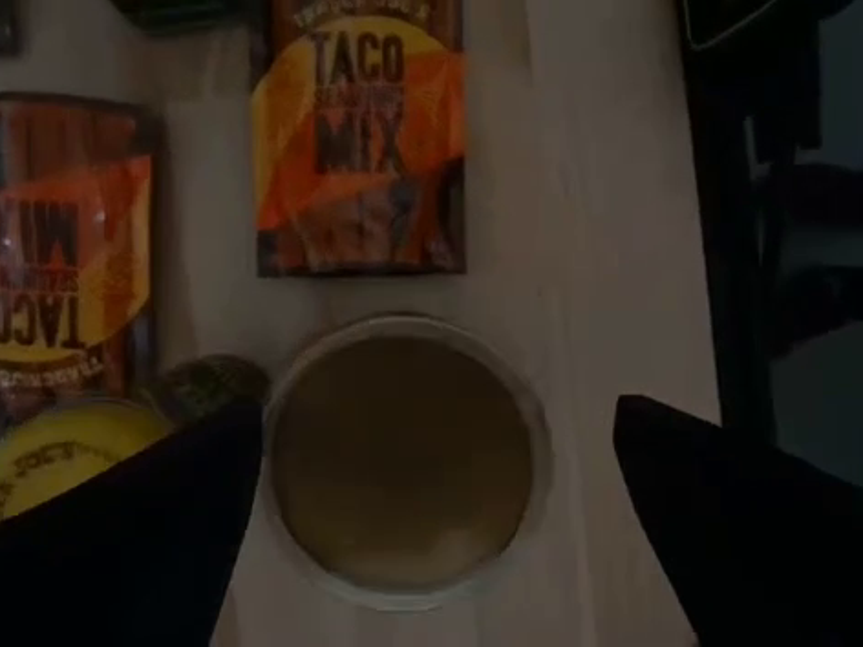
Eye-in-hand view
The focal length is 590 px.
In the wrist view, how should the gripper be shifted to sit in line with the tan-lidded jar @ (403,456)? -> You'd go 0.7 centimetres to the left and 0.8 centimetres down.
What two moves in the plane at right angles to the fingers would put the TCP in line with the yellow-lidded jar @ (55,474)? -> 7.5 centimetres to the left and 1.2 centimetres down to line up with the yellow-lidded jar @ (55,474).
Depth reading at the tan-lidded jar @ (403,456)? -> Looks like 11.4 centimetres.
